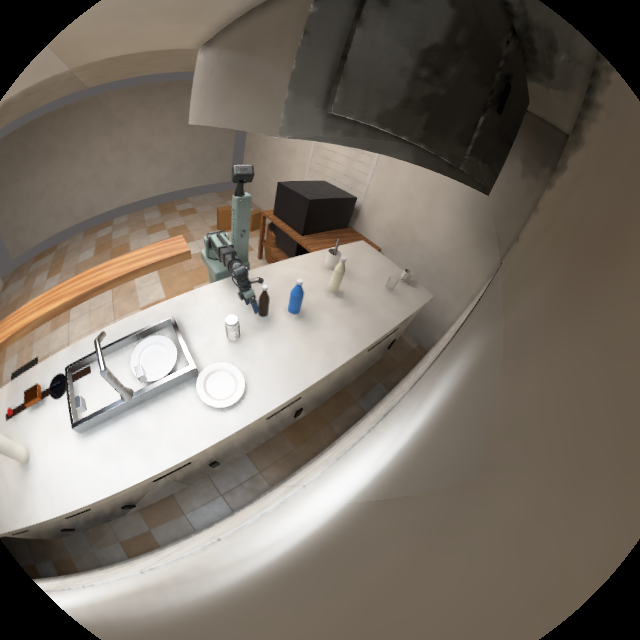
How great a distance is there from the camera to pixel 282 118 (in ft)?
0.708

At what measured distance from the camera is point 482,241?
1682mm

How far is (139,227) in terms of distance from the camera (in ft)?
10.174

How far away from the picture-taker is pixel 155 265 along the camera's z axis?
2.830 feet

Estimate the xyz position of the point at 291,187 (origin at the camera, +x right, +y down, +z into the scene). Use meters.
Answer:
(-0.300, -1.393, 2.176)

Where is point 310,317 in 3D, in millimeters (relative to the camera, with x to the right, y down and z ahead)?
(-54, -14, 1317)

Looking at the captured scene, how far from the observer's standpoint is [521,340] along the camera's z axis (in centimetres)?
8.2

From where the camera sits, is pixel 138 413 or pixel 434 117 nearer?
pixel 434 117

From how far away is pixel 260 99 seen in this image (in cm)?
22.2

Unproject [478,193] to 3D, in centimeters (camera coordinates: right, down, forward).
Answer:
(139.9, -111.6, 151.6)

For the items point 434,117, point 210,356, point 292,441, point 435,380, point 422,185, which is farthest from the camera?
point 422,185

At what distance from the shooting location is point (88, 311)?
1.835 m

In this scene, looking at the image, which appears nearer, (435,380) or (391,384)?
(435,380)

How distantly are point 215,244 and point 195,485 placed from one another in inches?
66.79

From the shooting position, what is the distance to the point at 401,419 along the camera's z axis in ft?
0.714

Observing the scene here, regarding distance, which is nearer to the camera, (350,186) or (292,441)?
(292,441)

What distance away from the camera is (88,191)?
8.798 feet

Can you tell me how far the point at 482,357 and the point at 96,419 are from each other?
1214mm

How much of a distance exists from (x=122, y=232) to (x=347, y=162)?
3.934 meters

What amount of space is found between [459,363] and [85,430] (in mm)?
1297

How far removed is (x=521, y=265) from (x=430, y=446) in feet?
1.055

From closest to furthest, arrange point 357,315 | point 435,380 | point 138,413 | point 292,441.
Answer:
point 435,380
point 138,413
point 357,315
point 292,441

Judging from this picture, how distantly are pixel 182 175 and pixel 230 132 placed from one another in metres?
1.578
